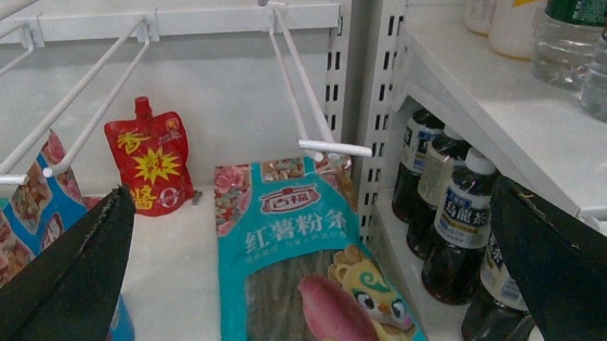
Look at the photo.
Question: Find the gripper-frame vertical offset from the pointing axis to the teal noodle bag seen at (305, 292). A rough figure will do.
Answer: Down 0.30 meters.

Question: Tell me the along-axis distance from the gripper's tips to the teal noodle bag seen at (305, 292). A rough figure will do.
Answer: ~0.20 meters.

